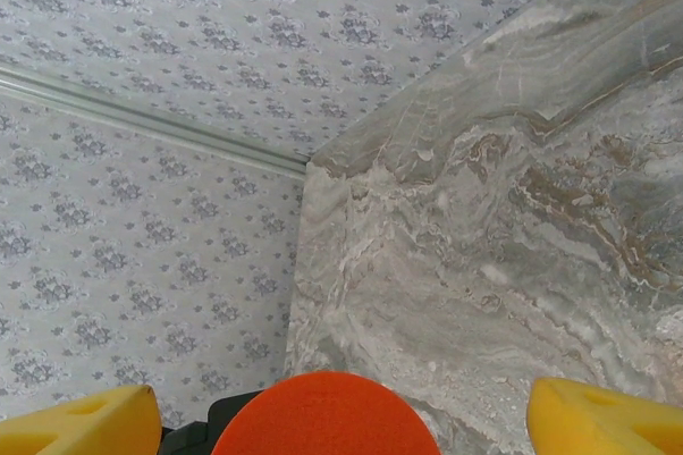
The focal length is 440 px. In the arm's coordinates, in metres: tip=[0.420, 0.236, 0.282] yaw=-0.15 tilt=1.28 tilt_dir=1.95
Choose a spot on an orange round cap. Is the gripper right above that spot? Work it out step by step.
Orange round cap: at (326, 439)
Where the gripper would land: (380, 406)
Error right in the picture ≈ -0.008 m
Error up in the picture ≈ -0.007 m
Picture right, in the arm's axes = (cos(yaw), sin(yaw)) = (cos(-0.15), sin(-0.15)) = (0.989, -0.149)
Picture up, in the arm's axes = (-sin(yaw), cos(yaw)) = (0.149, 0.989)
Move = error right · picture right + error up · picture up = -0.008 · (0.989, -0.149) + (-0.007) · (0.149, 0.989) = (-0.009, -0.006) m
Target = tip + move = (0.420, 0.236) + (-0.009, -0.006) = (0.411, 0.230) m
Distance to move = √((-0.009)² + (-0.006)²) = 0.011 m
Lined up (within 0.02 m)? 0.011 < 0.02, so yes
